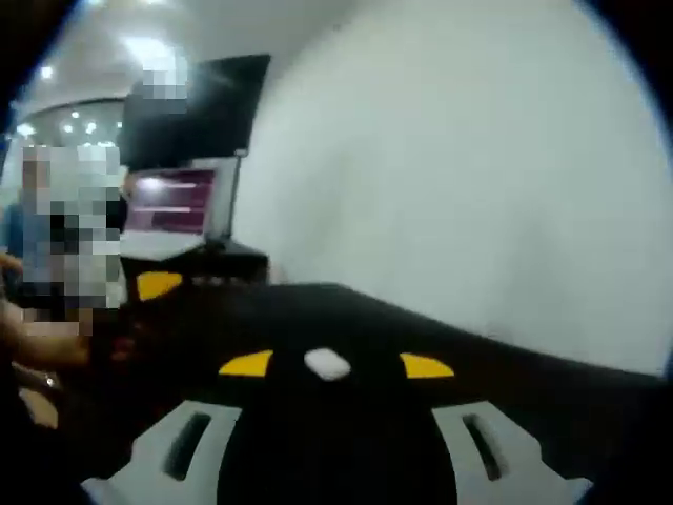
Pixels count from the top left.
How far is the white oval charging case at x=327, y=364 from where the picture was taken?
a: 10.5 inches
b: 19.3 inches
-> a
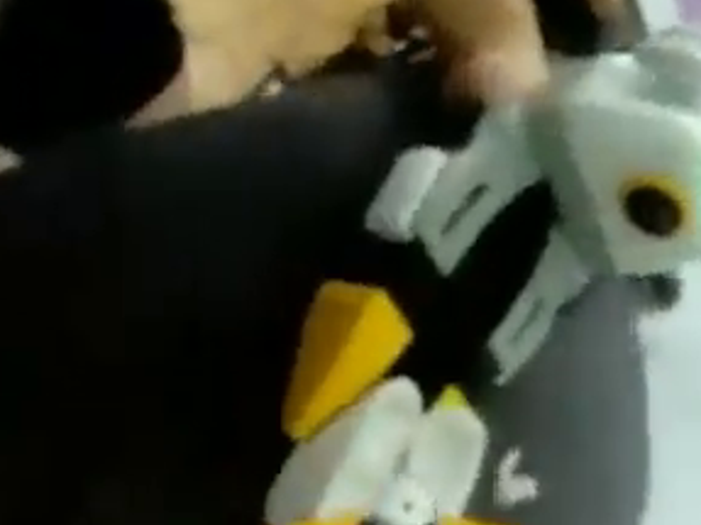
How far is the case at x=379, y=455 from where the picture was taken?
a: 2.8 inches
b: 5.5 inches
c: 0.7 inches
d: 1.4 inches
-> b
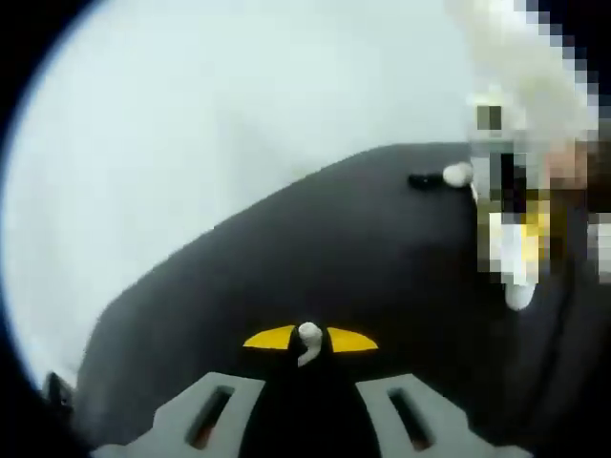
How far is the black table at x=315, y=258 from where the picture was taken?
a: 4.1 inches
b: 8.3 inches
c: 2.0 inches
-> b
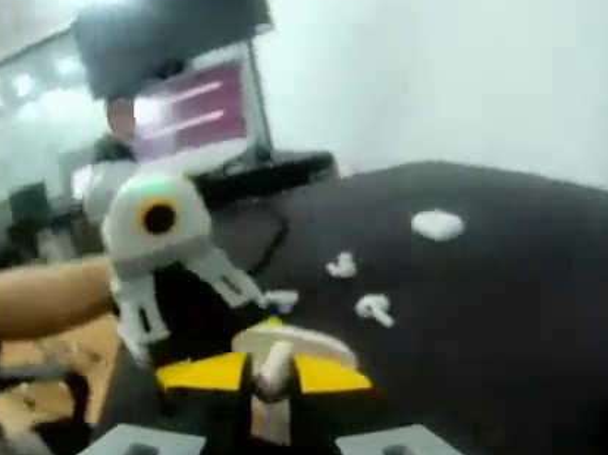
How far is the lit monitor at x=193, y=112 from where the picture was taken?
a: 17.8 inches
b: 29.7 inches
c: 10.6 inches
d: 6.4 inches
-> b
